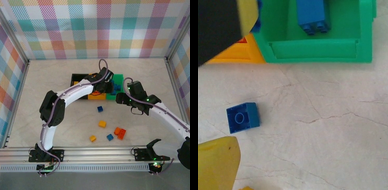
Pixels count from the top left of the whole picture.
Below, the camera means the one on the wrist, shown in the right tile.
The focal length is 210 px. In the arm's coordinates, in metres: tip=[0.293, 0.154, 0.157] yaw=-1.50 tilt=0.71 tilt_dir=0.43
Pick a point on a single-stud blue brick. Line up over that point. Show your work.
Single-stud blue brick: at (243, 117)
Going straight down, the gripper lands at: (357, 124)
Error right in the picture ≈ -0.139 m
Error up in the picture ≈ 0.009 m
Picture right, in the arm's axes = (cos(yaw), sin(yaw)) = (cos(-1.50), sin(-1.50)) = (0.071, -0.997)
Picture up, in the arm's axes = (-sin(yaw), cos(yaw)) = (0.997, 0.071)
Move = error right × picture right + error up × picture up = -0.139 × (0.071, -0.997) + 0.009 × (0.997, 0.071) = (-0.001, 0.139) m
New position = tip + move = (0.293, 0.154) + (-0.001, 0.139) = (0.292, 0.293) m
Distance to move = √((-0.001)² + 0.139²) = 0.139 m
Already lined up (within 0.02 m)? 0.139 ≥ 0.02, so no
